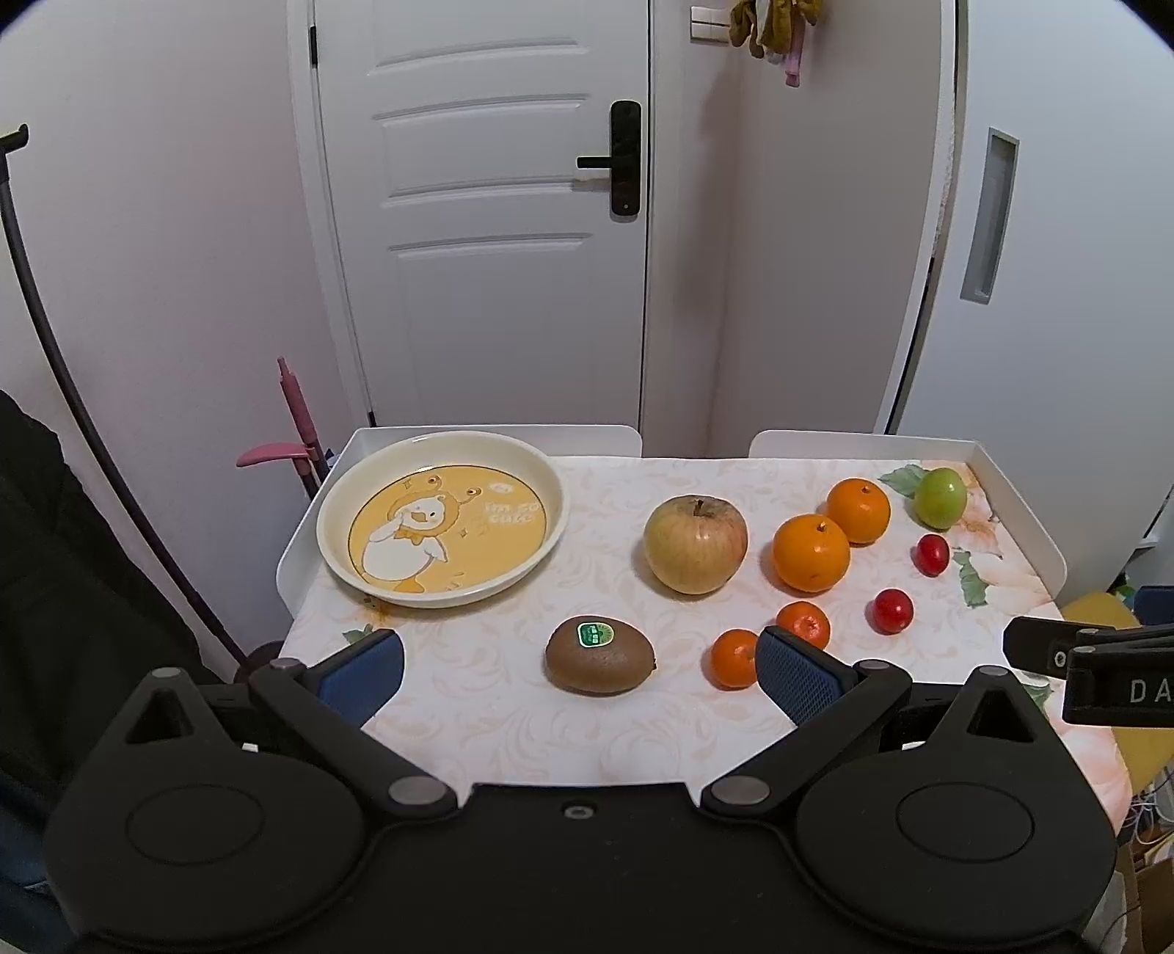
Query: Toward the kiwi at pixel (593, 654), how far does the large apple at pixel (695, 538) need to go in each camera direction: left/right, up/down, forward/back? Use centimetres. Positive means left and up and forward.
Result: [6.7, -6.5, -4.1]
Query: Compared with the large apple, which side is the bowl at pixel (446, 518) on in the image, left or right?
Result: left
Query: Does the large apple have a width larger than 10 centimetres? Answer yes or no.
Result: no
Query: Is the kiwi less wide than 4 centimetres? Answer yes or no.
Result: no
